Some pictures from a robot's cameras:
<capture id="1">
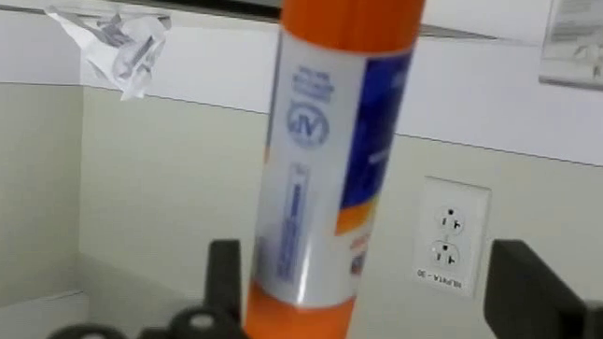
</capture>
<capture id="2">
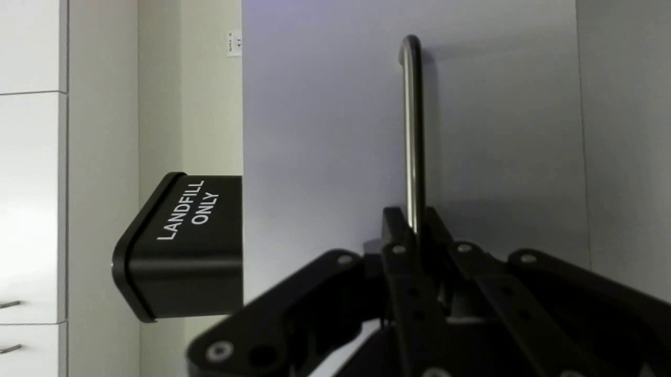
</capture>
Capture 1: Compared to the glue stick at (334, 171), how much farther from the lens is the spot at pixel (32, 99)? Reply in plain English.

About 842 mm further away.

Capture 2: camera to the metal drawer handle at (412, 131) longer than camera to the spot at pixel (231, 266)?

no

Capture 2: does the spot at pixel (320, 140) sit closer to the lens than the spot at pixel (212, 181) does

yes

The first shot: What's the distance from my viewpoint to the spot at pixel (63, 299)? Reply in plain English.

1098 mm.

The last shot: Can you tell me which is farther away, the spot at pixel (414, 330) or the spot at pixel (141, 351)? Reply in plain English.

That would be the spot at pixel (141, 351).

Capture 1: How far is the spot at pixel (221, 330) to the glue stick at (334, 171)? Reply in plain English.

Somewhere around 50 mm.

